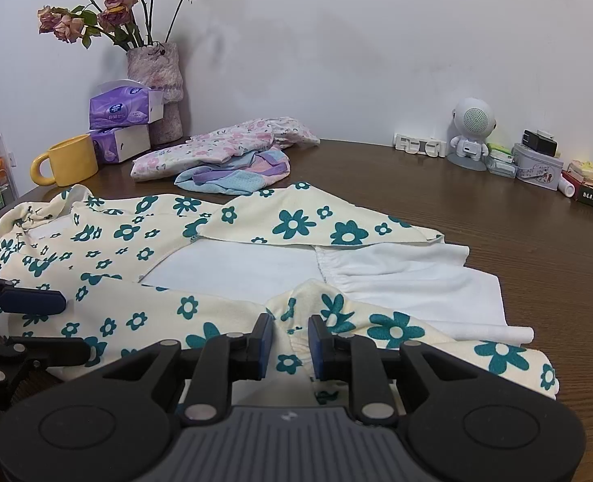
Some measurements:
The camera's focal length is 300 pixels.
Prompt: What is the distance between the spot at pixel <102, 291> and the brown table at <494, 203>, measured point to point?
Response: 18.0 inches

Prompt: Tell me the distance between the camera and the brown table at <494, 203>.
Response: 14.1 inches

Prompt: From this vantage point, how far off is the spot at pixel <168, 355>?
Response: 3.1 inches

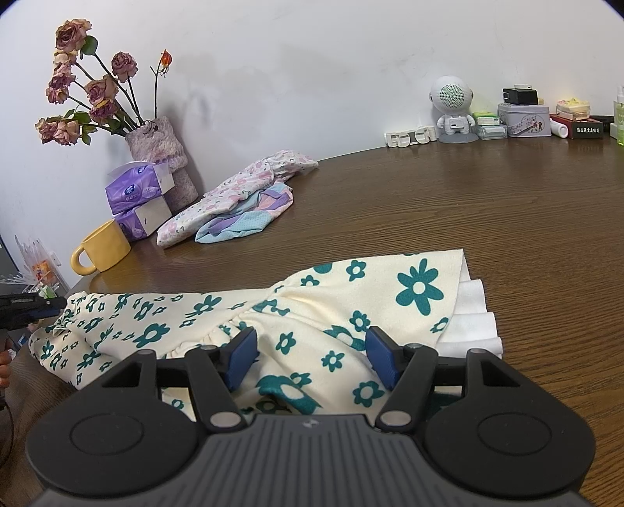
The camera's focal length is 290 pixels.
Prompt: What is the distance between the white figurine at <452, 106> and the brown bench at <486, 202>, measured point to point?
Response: 11.7 inches

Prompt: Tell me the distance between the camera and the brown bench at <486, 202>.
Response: 10.5 inches

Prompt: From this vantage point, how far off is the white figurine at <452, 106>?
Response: 17.4 inches

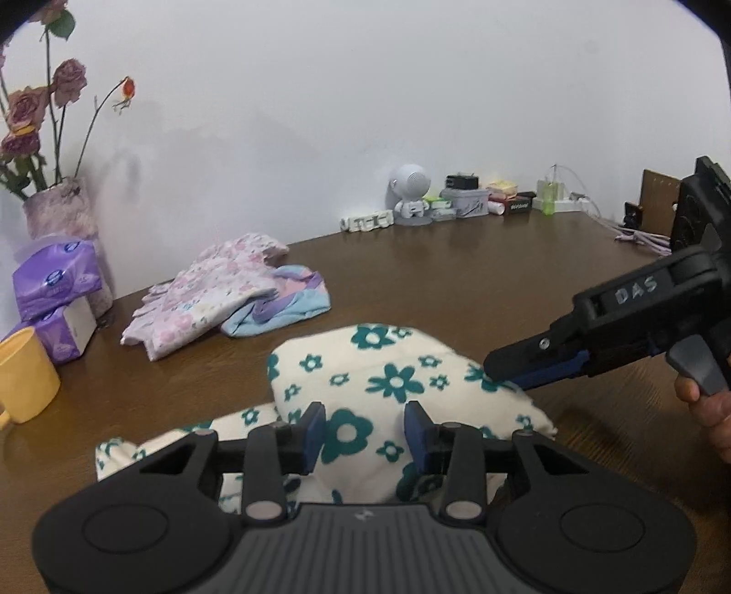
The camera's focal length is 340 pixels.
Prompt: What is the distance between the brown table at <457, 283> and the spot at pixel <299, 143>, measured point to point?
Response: 16.7 inches

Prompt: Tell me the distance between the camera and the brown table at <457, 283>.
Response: 16.6 inches

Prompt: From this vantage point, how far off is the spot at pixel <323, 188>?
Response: 25.5 inches

